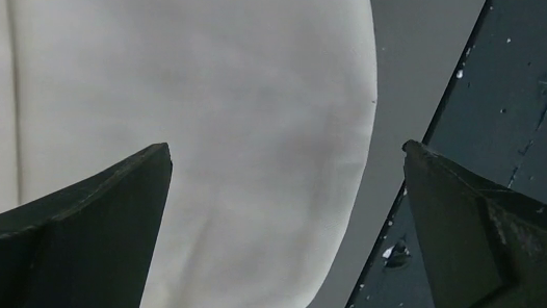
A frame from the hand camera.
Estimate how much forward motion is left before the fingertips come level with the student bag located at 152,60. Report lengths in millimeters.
Approx. 54 mm.
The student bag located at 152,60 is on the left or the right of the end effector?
Pretty sure it's left.
